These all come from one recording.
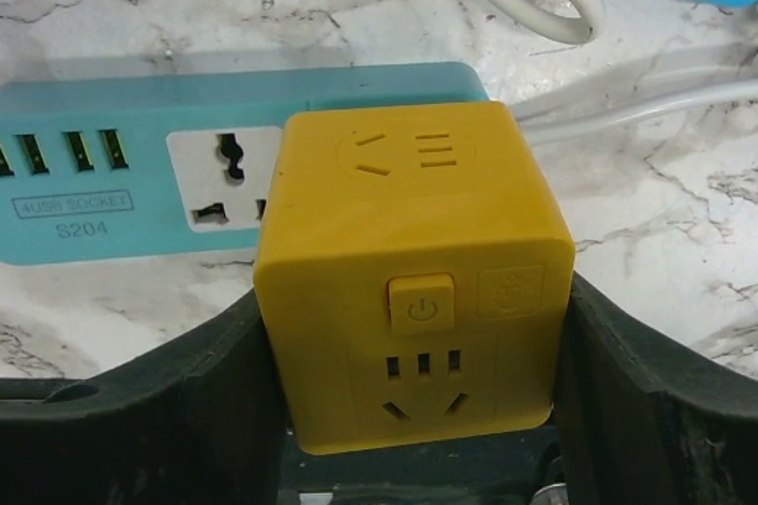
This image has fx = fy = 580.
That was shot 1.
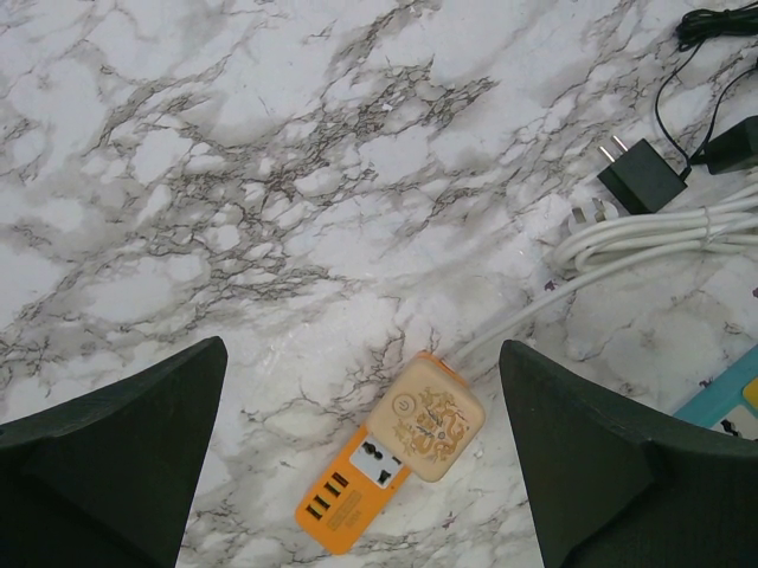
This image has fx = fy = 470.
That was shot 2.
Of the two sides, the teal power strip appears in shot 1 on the left.
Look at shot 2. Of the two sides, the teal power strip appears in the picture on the right.
